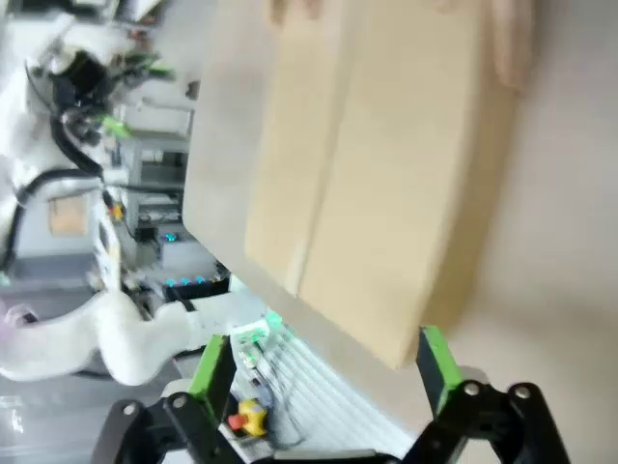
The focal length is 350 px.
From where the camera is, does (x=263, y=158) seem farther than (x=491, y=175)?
Yes

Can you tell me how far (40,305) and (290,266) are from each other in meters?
5.091

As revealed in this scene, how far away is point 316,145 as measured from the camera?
32.4cm

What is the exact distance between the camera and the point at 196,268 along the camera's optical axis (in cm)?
246.8

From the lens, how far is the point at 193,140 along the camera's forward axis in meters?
0.794

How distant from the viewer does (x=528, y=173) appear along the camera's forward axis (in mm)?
267

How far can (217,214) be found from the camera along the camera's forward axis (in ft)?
2.322

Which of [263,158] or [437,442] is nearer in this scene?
[437,442]

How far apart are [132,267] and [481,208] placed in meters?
2.421

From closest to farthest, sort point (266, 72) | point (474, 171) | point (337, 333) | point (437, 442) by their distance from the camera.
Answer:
point (437, 442)
point (474, 171)
point (337, 333)
point (266, 72)

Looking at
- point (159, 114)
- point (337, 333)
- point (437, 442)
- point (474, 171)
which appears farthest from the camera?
point (159, 114)

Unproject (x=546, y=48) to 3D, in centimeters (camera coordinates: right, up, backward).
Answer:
(21.8, 17.6, -23.3)

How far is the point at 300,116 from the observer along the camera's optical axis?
33.8cm

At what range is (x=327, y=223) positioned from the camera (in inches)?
12.57

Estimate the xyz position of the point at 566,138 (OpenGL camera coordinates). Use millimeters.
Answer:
(223, 88, -236)

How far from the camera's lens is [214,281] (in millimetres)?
2419

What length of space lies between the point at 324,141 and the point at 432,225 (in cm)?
13.3

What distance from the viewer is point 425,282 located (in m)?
0.248

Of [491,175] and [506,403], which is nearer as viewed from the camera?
[506,403]

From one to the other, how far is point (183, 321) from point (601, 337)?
2.316 feet

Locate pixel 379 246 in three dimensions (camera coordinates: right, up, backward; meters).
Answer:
(0.057, -0.004, -0.276)

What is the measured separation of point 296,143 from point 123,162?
6.913 feet

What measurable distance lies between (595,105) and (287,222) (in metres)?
0.325
